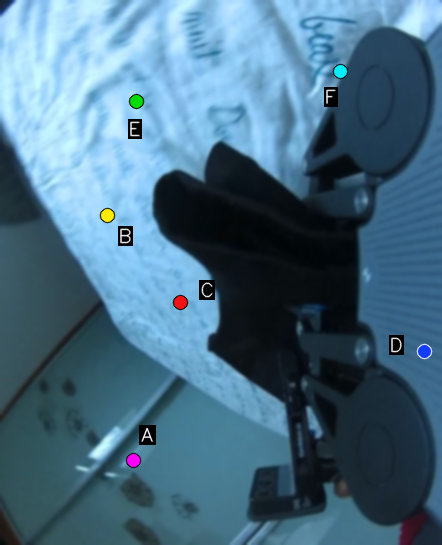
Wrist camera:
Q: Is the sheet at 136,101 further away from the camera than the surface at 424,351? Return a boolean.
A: True
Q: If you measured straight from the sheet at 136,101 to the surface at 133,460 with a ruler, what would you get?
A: 145cm.
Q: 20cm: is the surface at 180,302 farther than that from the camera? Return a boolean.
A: True
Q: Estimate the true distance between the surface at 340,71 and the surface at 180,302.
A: 32cm.
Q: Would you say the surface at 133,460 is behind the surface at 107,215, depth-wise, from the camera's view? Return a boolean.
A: True
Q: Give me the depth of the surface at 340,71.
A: 7cm.
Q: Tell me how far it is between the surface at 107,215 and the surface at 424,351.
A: 34cm.
